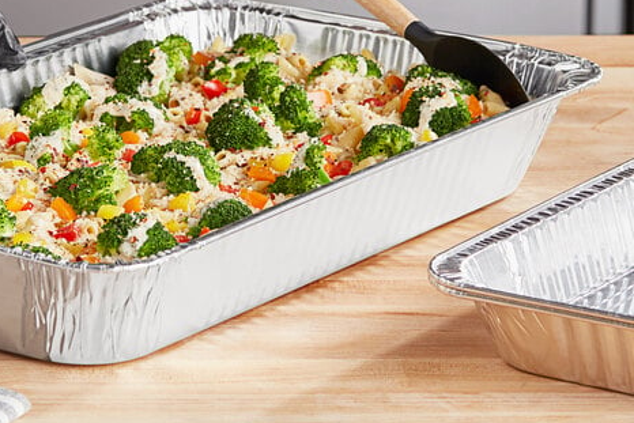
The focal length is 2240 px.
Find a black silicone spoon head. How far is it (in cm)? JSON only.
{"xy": [467, 61], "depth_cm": 168.6}
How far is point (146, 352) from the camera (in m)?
1.419
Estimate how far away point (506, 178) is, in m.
1.613
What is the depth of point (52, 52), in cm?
175.5
